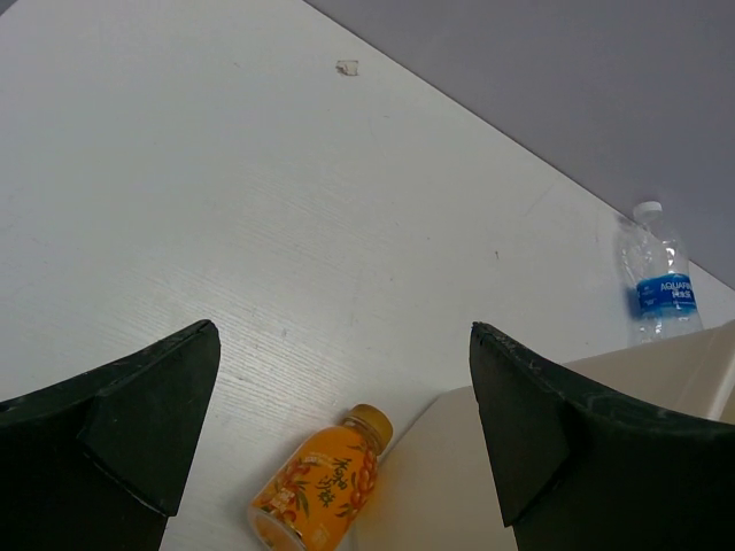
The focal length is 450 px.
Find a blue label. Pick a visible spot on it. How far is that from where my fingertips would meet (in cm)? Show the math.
Where the fingertips would meet: pixel (342, 330), depth ≈ 14.9 cm
Blue label: pixel (667, 292), depth ≈ 52.9 cm
Forward = object depth - fingertip depth = 52.9 - 14.9 = 38.0 cm
Right of the fingertips ≈ 37.1 cm
Down from the fingertips ≈ -0.2 cm
Total distance = sqrt(forward^2 + right^2 + down^2) = sqrt(38.0^2 + 37.1^2 + (-0.2)^2) = 53.1 cm
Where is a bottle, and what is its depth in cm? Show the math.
Pixel: (304, 510)
Edge pixels: (294, 454), (360, 510)
Span in the image = sqrt((360 - 294)^2 + (510 - 454)^2) = 87 px
True span ≈ 5.9 cm
Distance = focal length * true span / span in the image = 450 * 5.9 / 87 = 30.5 cm
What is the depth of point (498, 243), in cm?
51.1
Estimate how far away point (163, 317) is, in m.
0.35
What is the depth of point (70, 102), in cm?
36.9
